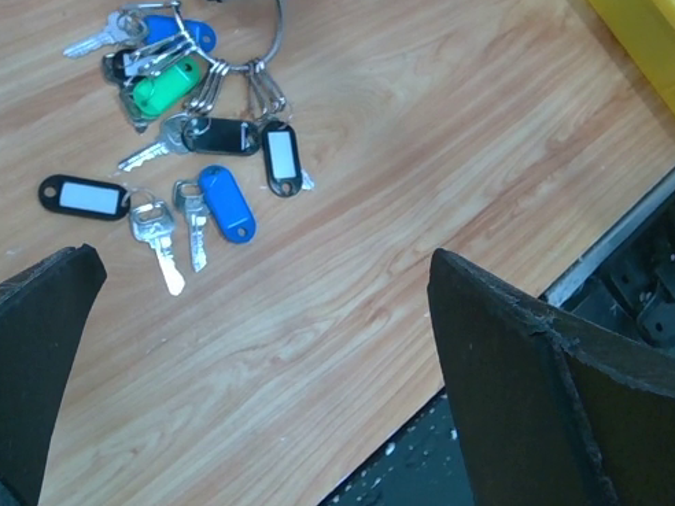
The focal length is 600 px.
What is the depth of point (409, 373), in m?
0.354
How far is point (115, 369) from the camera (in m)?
0.302
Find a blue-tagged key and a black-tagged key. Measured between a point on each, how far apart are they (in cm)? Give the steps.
Blue-tagged key: pixel (224, 199), depth ≈ 34.2 cm
Black-tagged key: pixel (70, 195), depth ≈ 31.7 cm
Gap across the image ≈ 8.1 cm
Depth gap = 34.2 − 31.7 = 2.5 cm
Total distance = √(gap across the image² + depth gap²) = √(8.1² + 2.5²) = 8.5 cm
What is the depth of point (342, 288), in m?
0.356
